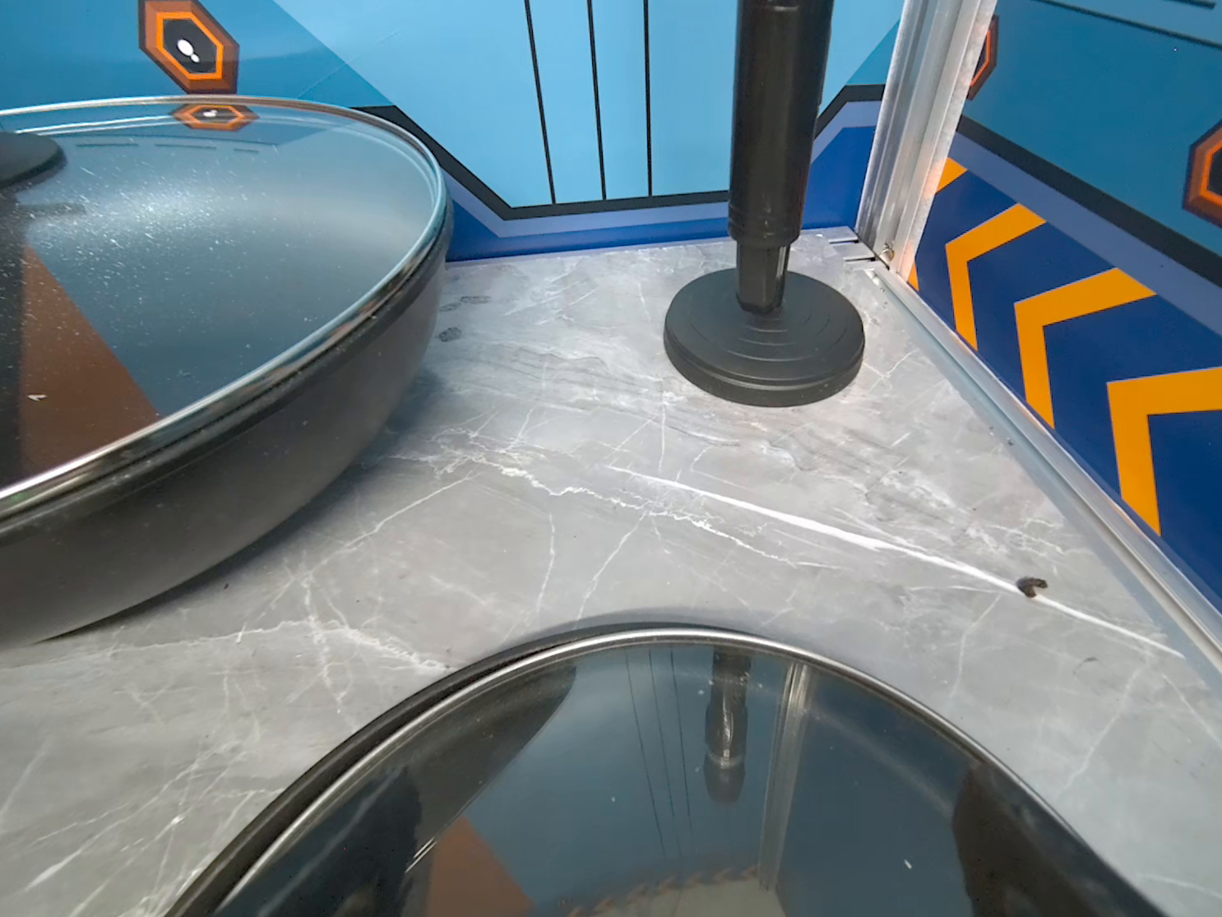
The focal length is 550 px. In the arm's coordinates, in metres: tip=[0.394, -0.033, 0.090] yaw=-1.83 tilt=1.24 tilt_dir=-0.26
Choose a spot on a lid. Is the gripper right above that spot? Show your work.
Lid: pixel (673, 803)
Going straight down, the gripper lands at: (684, 894)
Offset right in the picture ~ -0.003 m
Offset up in the picture ~ 0.020 m
Picture right, in the arm's axes = (cos(yaw), sin(yaw)) = (cos(-1.83), sin(-1.83)) = (-0.256, -0.967)
Picture up, in the arm's axes = (-sin(yaw), cos(yaw)) = (0.967, -0.256)
Move = offset right * picture right + offset up * picture up = -0.003 * (-0.256, -0.967) + 0.020 * (0.967, -0.256) = (0.020, -0.002) m
New position = tip + move = (0.394, -0.033) + (0.020, -0.002) = (0.414, -0.035) m
Distance to move = sqrt(0.020**2 + (-0.002)**2) = 0.02010 m
Lined up (within 0.02 m)? 0.02010 >= 0.02, so no
